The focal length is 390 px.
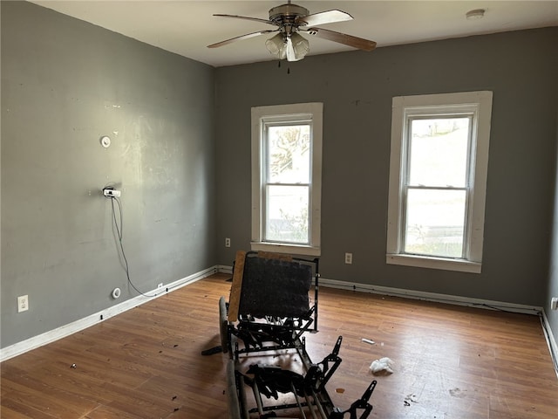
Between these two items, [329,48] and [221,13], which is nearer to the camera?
[221,13]

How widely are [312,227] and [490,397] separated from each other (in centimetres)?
250

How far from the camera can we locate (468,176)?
3.81m

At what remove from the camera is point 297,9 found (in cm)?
258

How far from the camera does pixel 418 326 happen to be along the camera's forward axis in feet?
11.0

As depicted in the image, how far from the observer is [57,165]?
3.04 m

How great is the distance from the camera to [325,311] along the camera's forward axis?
3699 mm

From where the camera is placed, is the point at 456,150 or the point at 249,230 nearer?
the point at 456,150

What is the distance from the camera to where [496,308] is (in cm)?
375

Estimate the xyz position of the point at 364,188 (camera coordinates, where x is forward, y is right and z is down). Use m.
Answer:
(4.20, 0.90, -0.23)

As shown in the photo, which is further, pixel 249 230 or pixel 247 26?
pixel 249 230

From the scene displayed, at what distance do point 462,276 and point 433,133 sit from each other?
4.70ft

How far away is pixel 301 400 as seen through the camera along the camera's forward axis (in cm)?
222

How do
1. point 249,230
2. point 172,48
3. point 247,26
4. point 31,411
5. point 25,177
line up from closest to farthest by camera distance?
1. point 31,411
2. point 25,177
3. point 247,26
4. point 172,48
5. point 249,230

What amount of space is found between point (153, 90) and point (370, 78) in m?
2.22

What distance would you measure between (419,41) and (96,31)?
294 centimetres

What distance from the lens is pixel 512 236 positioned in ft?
12.0

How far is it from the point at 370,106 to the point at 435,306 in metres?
2.11

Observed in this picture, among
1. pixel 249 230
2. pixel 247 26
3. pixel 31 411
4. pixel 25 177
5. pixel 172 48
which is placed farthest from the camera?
pixel 249 230

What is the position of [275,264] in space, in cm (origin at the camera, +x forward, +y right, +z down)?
(286, -2, 40)

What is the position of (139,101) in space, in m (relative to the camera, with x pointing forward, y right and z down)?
(3.79, -1.34, -1.03)

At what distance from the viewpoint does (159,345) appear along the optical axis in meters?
2.99

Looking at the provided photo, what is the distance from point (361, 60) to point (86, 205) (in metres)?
3.00
